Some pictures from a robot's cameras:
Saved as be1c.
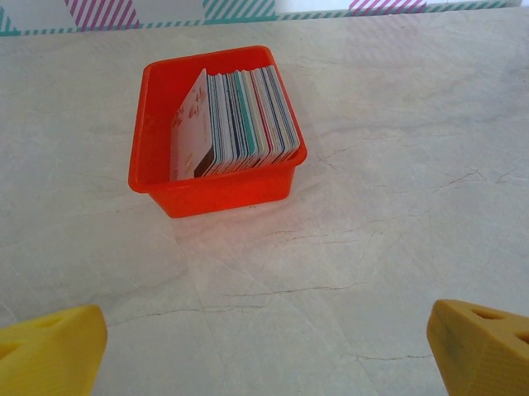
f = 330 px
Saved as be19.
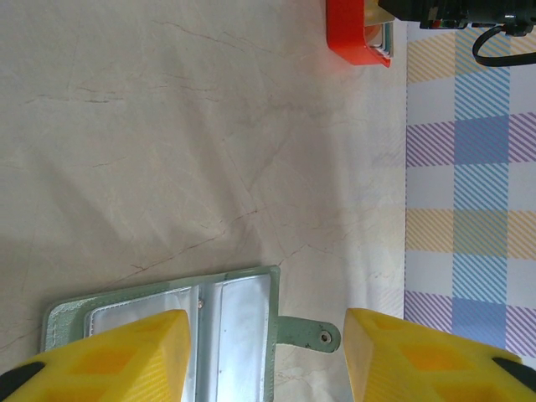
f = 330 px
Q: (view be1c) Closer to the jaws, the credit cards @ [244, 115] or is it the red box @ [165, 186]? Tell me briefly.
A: Pretty sure it's the red box.
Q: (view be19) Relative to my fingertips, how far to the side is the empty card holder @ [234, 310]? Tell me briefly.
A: That's 1.8 cm to the left.
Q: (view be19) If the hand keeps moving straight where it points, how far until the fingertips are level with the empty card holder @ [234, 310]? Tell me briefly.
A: 8.6 cm more.
